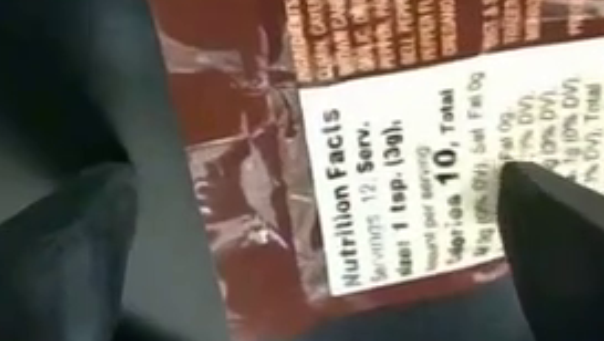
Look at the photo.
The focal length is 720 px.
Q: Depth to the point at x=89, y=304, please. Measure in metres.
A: The scene depth at the point at x=89, y=304 is 0.088 m.
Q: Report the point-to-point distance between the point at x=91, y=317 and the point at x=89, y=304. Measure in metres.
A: The Euclidean distance from the point at x=91, y=317 to the point at x=89, y=304 measures 0.002 m.
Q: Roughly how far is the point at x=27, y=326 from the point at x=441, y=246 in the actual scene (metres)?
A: In the real scene, the point at x=27, y=326 and the point at x=441, y=246 are separated by 0.074 m, point to point.
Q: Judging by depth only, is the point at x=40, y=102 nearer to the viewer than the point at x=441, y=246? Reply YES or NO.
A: YES
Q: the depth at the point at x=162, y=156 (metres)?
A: The point at x=162, y=156 appears at a camera distance of 0.107 m.
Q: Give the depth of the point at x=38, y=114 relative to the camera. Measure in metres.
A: The depth of the point at x=38, y=114 is 0.099 m.
